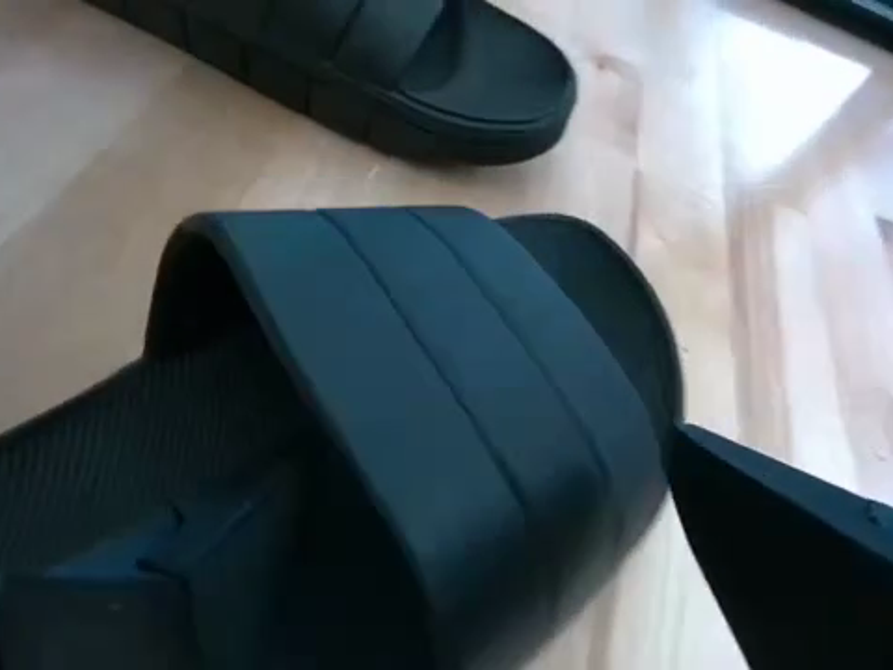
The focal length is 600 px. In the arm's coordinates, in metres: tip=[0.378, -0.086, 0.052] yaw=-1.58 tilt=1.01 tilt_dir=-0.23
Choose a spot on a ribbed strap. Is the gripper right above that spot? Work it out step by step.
Ribbed strap: at (436, 393)
Where the gripper would land: (496, 446)
Gap right in the image ≈ -0.012 m
Gap up in the image ≈ 0.007 m
Image right, in the arm's axes = (cos(yaw), sin(yaw)) = (cos(-1.58), sin(-1.58)) = (-0.009, -1.000)
Image up, in the arm's axes = (-sin(yaw), cos(yaw)) = (1.000, -0.009)
Move = gap right × image right + gap up × image up = -0.012 × (-0.009, -1.000) + 0.007 × (1.000, -0.009) = (0.007, 0.012) m
New position = tip + move = (0.378, -0.086) + (0.007, 0.012) = (0.385, -0.074) m
Distance to move = √(0.007² + 0.012²) = 0.014 m
Lined up (within 0.02 m)? 0.014 < 0.02, so yes
